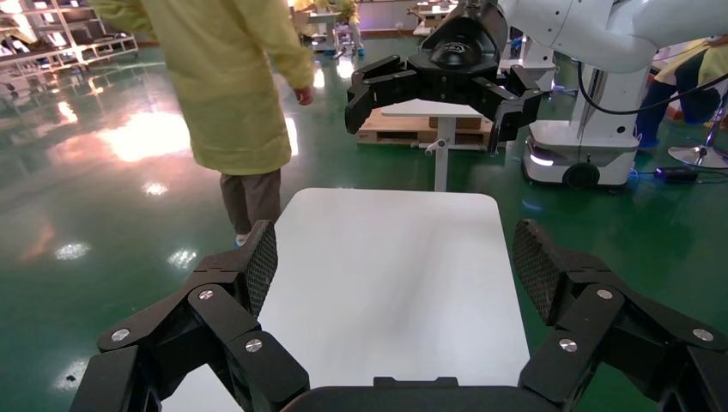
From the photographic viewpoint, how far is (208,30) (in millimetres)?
972

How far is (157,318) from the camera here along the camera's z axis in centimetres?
10.0

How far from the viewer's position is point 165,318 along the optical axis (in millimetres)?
100

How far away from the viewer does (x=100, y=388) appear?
3.09 inches

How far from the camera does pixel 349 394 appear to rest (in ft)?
0.24

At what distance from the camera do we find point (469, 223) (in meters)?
0.84

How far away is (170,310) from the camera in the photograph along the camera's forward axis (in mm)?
103

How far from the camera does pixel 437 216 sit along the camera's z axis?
0.86 metres

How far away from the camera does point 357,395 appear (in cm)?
7.2

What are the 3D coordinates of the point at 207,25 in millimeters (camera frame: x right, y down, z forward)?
(-410, -482, 964)

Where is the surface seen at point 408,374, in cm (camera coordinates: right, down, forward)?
(6.3, 23.8, 54.0)

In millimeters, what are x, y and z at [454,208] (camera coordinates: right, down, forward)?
(213, -6, 890)
